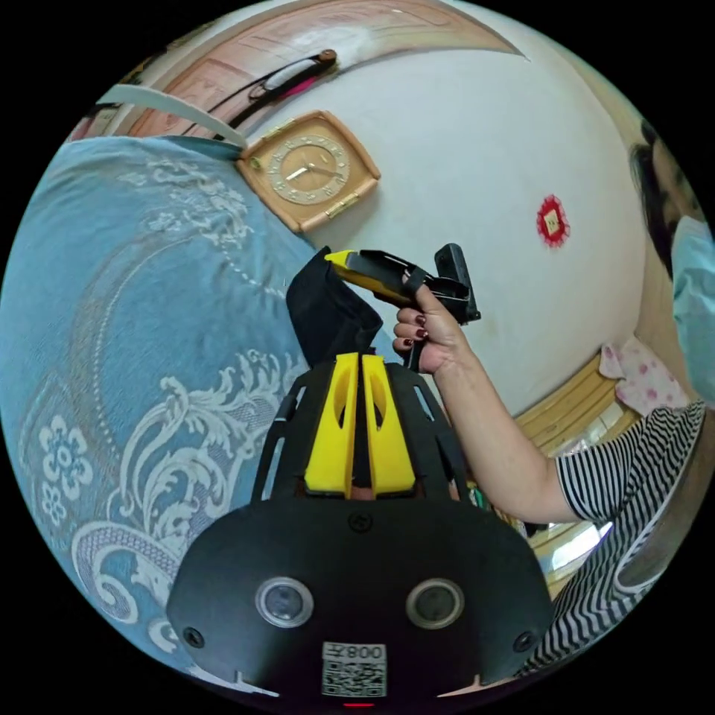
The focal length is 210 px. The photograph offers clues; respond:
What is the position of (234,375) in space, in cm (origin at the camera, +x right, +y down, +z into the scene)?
(-16.6, 1.5, 24.9)

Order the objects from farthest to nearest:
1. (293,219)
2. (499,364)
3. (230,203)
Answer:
(499,364), (293,219), (230,203)

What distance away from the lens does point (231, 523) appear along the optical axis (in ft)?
0.141

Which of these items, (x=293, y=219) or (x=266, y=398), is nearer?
(x=266, y=398)

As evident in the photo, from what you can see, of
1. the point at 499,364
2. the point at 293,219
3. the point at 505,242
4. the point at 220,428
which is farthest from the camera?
the point at 499,364

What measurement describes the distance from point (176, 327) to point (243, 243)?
348mm

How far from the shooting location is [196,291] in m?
0.245

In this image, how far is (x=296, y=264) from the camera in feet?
2.114

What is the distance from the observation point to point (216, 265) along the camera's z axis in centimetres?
30.6

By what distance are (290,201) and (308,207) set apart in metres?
0.089

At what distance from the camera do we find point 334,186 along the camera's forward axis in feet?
2.512

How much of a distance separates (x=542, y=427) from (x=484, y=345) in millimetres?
1484

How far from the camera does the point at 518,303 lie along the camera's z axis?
4.129 ft

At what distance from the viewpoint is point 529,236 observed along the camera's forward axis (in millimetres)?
947

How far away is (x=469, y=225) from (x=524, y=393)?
1927 millimetres

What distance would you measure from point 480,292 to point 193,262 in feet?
4.814

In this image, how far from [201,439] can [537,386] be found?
277.9cm

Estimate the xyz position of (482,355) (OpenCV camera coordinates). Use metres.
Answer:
(1.001, -0.068, 1.533)

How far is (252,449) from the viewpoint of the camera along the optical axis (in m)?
0.212

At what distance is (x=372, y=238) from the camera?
1.004m

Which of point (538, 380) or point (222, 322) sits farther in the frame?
point (538, 380)

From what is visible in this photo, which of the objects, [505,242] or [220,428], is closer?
[220,428]

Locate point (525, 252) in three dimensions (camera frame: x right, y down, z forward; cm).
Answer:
(111.1, -74.4, 102.2)
